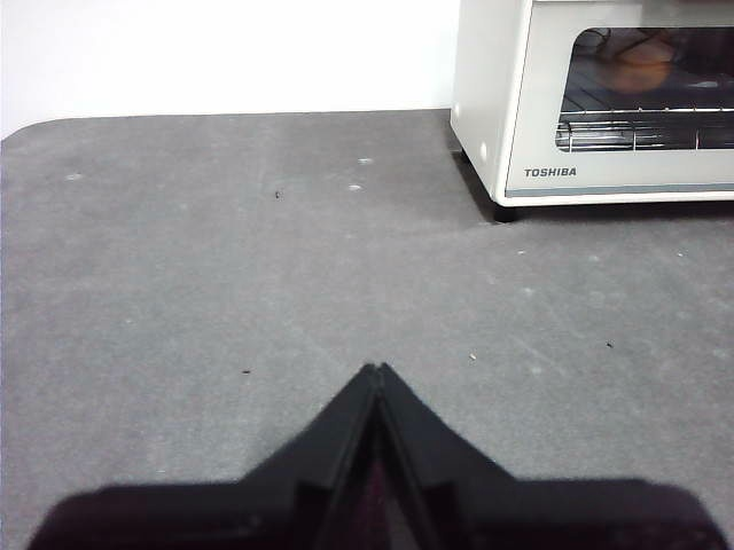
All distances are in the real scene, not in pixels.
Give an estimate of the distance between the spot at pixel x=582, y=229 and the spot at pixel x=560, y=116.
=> 10.4 cm
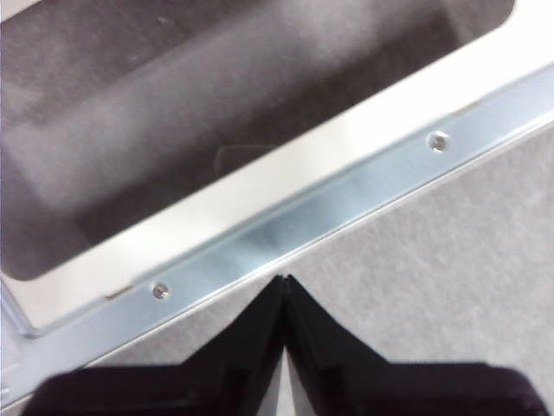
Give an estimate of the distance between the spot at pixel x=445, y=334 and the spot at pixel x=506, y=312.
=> 3.6 cm
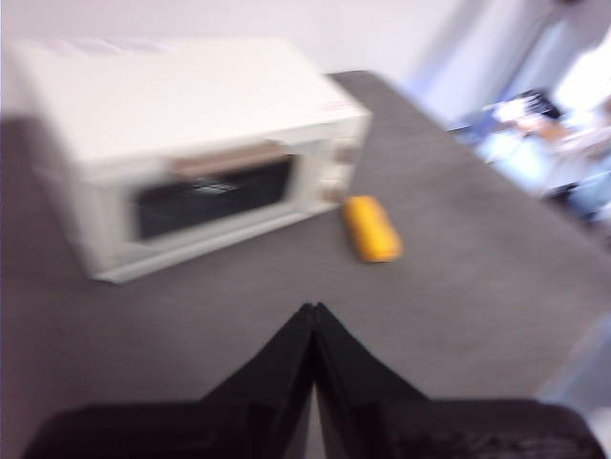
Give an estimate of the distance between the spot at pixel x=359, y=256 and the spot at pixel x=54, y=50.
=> 48.5 cm
